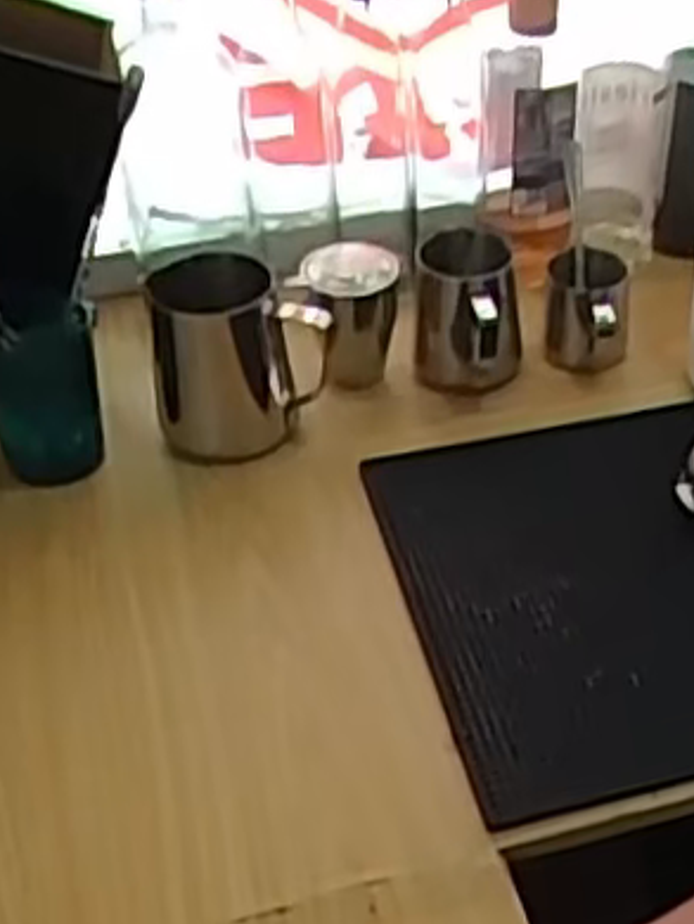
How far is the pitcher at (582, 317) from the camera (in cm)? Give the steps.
Edges: (589, 245), (583, 373)
Actual span ≈ 9.0 cm
Span in pixels = √((589 − 583)² + (373 − 245)²) = 128 px
Focal length ≈ 1390 px
Distance = focal length × actual span / span in pixels = 1390 × 9.0 / 128 = 97.7 cm
